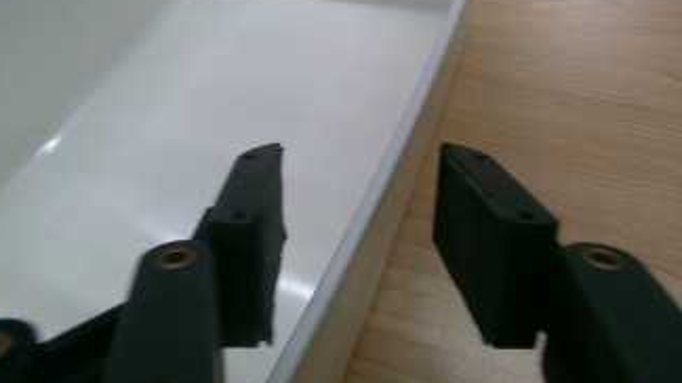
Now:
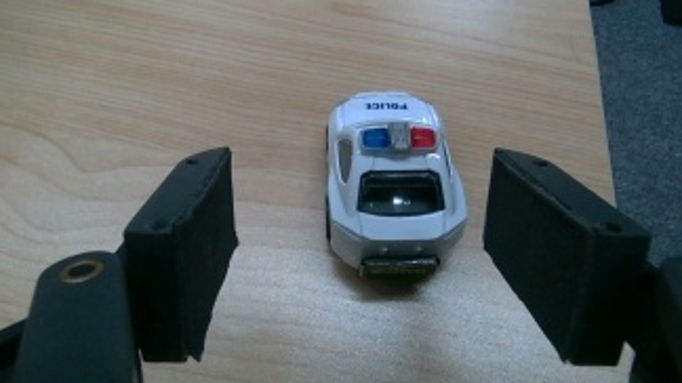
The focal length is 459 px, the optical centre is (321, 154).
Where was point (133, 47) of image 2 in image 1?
out of view
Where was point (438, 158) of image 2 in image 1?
out of view
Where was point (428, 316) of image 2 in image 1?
out of view
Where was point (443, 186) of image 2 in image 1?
out of view
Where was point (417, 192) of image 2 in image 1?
out of view
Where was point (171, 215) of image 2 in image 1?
on the gripper
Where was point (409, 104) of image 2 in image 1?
out of view
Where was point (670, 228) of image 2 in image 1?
out of view
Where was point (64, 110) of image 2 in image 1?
[666, 237]
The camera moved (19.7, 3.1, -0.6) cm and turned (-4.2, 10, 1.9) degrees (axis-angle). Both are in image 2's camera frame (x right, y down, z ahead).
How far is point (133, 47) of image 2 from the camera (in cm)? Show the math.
Same point in image 1: out of view, so can't triangulate
Depth by eye ~ 20.4 cm
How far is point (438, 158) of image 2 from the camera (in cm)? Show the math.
Same point in image 1: out of view, so can't triangulate
Depth by eye ~ 12.8 cm
